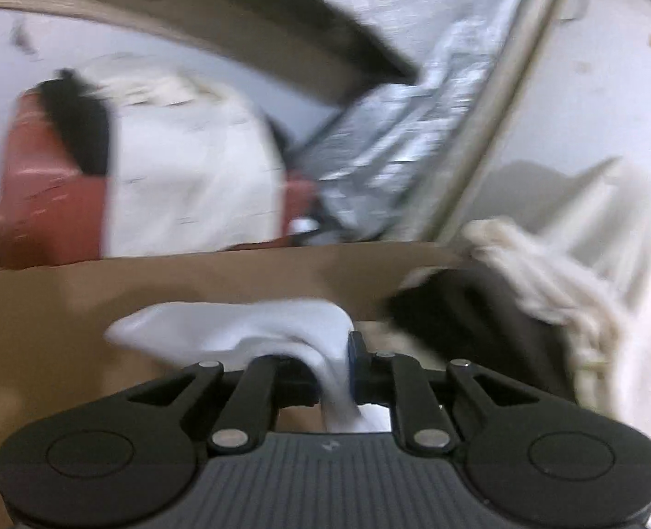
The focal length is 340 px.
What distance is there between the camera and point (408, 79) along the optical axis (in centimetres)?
65.5

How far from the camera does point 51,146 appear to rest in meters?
0.223

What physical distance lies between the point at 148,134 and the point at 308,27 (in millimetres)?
461

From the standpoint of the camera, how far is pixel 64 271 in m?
0.211

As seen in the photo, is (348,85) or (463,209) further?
(463,209)

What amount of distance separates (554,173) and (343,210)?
83.3 centimetres

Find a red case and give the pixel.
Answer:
(39, 204)

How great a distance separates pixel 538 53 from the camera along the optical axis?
91.3cm

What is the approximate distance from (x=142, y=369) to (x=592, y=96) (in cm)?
154.4

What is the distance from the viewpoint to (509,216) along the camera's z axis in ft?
3.715

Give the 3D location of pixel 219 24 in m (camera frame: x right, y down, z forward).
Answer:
(-0.189, -0.426, 0.480)

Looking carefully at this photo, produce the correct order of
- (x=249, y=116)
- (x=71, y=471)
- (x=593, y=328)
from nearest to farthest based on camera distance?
(x=71, y=471) → (x=593, y=328) → (x=249, y=116)

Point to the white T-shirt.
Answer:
(232,329)

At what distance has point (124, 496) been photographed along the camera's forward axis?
41 millimetres

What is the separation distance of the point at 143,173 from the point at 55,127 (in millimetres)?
124

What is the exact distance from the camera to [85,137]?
0.240 m

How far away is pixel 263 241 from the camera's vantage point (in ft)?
1.301

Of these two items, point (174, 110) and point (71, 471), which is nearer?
point (71, 471)

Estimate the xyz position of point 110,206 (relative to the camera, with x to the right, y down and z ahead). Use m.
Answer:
(-0.192, -0.053, 0.261)
